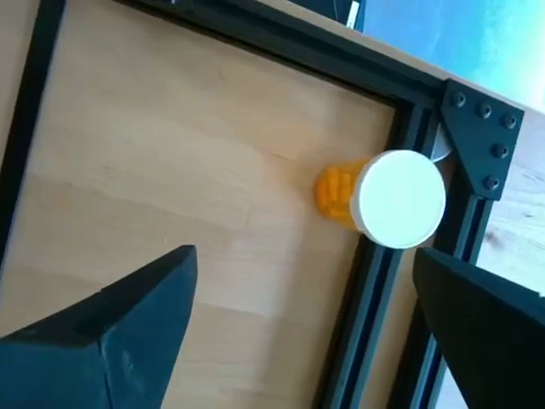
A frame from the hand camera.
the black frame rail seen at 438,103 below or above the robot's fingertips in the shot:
above
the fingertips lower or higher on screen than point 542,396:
higher
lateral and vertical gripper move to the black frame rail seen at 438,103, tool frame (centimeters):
9.1 right; 3.4 up
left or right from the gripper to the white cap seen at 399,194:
right
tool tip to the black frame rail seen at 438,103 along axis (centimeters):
12.9
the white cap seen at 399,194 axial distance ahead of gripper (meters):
0.060
